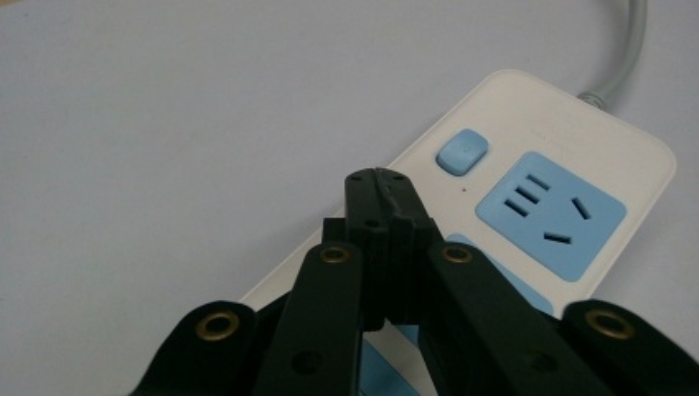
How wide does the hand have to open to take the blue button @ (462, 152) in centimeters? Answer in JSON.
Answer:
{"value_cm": 1.2}
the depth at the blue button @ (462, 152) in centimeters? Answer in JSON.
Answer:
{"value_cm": 12.0}
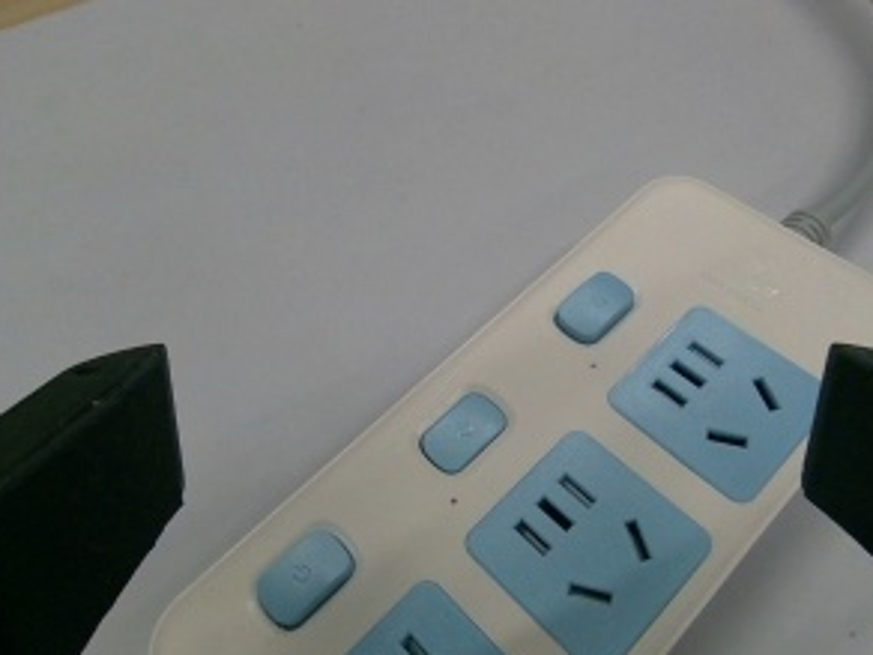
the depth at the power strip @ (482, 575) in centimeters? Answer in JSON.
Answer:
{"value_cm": 12.0}
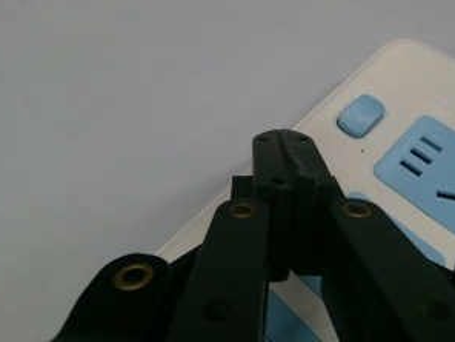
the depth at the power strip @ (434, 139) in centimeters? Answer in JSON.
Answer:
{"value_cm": 11.6}
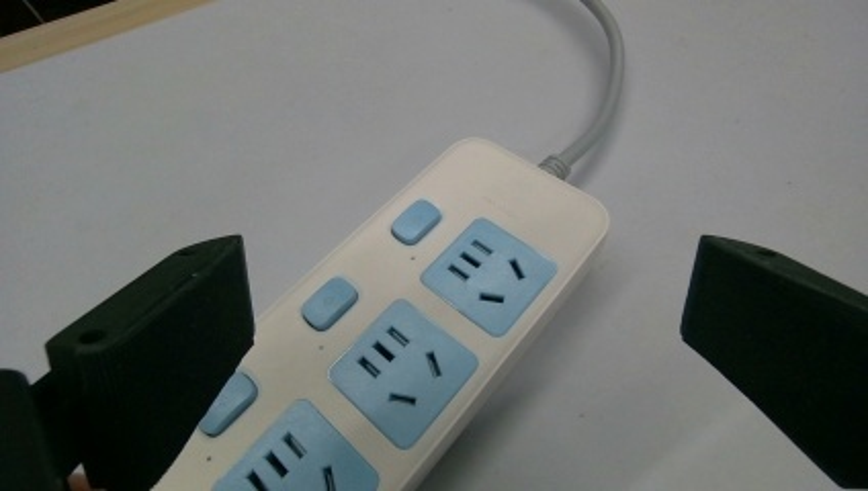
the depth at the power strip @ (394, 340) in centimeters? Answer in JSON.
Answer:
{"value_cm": 13.7}
